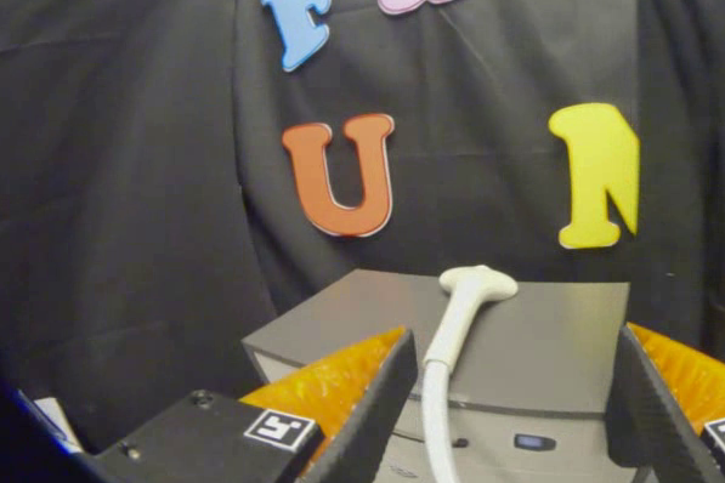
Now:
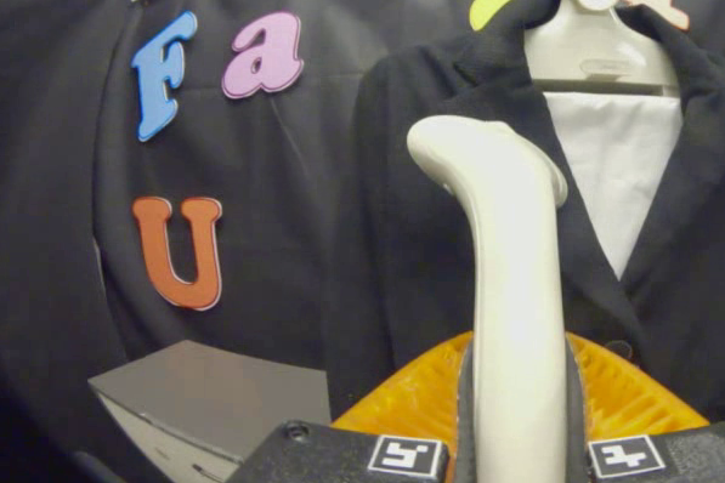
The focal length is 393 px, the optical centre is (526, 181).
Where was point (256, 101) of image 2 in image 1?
[423, 14]
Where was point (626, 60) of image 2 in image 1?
out of view
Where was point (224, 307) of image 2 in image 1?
[393, 228]
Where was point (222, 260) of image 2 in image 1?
[394, 177]
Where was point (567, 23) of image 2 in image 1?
out of view
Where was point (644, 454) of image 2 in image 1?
on the gripper
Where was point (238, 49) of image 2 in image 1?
out of view
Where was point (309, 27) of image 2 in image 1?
out of view
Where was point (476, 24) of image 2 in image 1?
out of view
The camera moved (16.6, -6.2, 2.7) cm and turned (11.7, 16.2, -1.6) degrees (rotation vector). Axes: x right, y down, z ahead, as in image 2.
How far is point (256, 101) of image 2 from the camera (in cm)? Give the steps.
Same point in image 1: (423, 14)
Lens distortion: too large to triangulate
Depth ≈ 65.2 cm
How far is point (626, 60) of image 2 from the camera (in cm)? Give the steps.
Same point in image 1: out of view, so can't triangulate
Depth ≈ 32.0 cm
